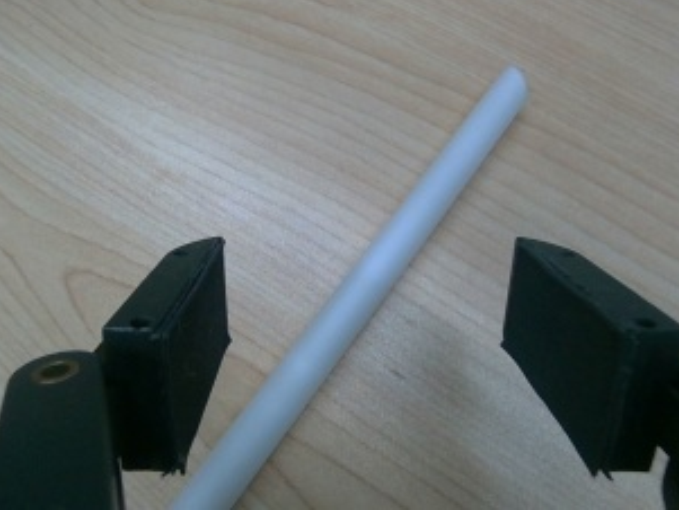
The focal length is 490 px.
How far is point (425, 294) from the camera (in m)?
0.141
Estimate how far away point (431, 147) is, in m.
0.158
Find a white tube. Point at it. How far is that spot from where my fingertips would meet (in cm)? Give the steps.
Where the fingertips would meet: at (365, 267), depth ~ 11.2 cm
White tube: at (228, 470), depth ~ 11.8 cm
Ahead = object depth - fingertip depth = 11.8 - 11.2 = 0.6 cm
Right of the fingertips ~ -3.2 cm
Down from the fingertips ~ 4.9 cm
Distance = sqrt(ahead**2 + right**2 + down**2) = sqrt(0.6**2 + (-3.2)**2 + 4.9**2) = 5.9 cm
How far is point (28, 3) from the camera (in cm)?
18.6
